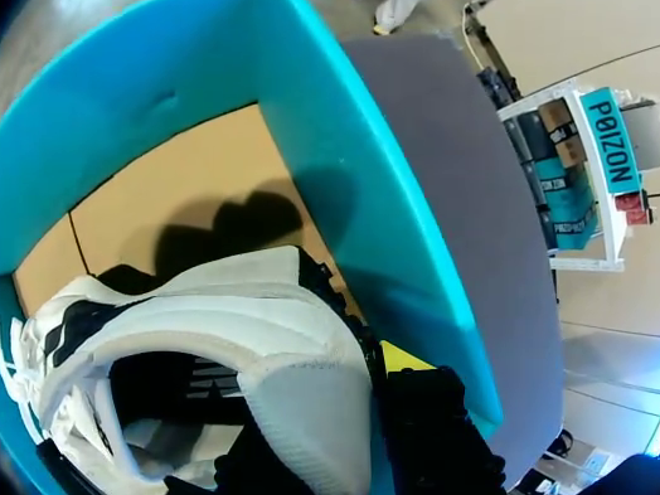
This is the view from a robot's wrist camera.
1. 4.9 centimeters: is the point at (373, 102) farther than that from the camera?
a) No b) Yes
b
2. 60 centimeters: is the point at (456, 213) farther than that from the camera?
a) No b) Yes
a
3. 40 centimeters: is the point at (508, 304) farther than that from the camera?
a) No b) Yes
a
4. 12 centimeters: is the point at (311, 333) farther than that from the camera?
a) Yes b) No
b
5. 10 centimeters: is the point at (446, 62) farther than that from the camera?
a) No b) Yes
b
